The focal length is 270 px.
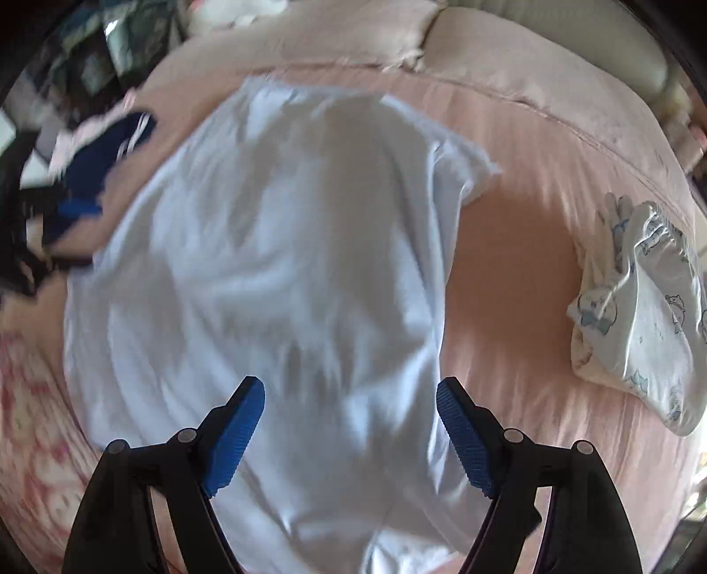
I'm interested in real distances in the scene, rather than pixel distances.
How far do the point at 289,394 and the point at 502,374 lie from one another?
0.161m

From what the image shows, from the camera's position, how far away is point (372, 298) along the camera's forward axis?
0.200m

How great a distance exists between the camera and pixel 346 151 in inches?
9.80

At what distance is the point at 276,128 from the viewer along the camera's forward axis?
0.269 metres

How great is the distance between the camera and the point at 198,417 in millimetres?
182

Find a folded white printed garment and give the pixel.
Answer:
(641, 309)

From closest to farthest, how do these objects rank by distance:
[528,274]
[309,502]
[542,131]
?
[309,502] < [528,274] < [542,131]

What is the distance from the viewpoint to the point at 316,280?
0.208m

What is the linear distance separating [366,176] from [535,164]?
0.702 ft

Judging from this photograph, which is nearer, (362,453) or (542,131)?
(362,453)

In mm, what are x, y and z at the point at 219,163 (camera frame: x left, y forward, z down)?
(154, 257, -165)

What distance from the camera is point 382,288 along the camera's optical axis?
0.202 meters

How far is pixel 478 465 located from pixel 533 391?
0.155 metres

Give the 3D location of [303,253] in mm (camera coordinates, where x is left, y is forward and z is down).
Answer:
(40, 215, -42)

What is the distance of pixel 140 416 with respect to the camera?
0.181m

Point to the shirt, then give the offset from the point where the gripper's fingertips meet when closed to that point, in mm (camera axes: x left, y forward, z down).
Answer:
[265, 265], offset (72, 84, -69)

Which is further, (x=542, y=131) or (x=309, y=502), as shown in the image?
(x=542, y=131)

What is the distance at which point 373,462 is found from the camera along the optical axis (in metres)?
0.170

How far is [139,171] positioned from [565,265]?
0.559 metres
